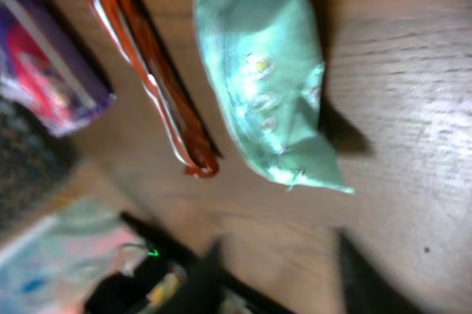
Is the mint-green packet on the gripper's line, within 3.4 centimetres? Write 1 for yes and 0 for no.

0

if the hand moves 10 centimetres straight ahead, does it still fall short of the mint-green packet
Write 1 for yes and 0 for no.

0

